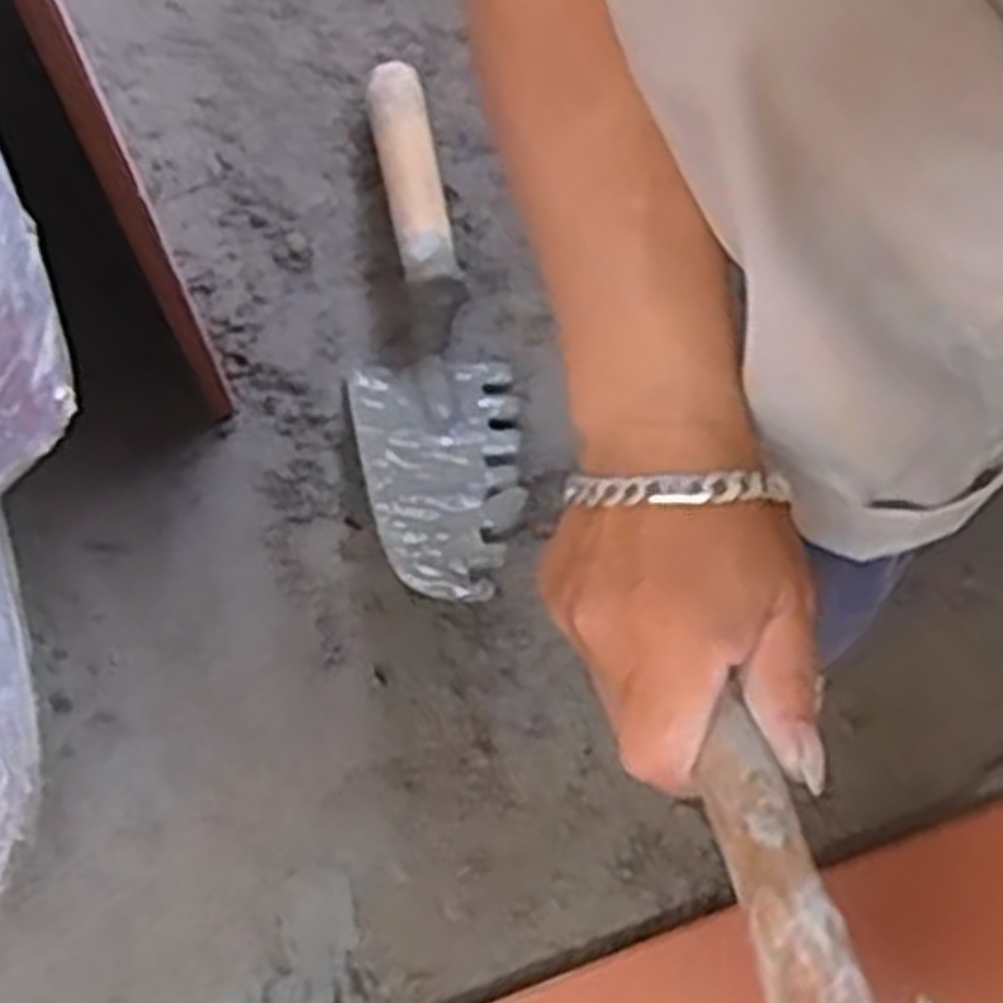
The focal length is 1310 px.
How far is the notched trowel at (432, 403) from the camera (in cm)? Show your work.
Edges: (378, 65), (482, 602)
True size: about 26.2 cm
Size in the image = sqrt((482 - 378)^2 + (602 - 65)^2) = 547 px
Depth = focal length * true size / size in the image = 1310 * 26.2 / 547 = 62.7 cm
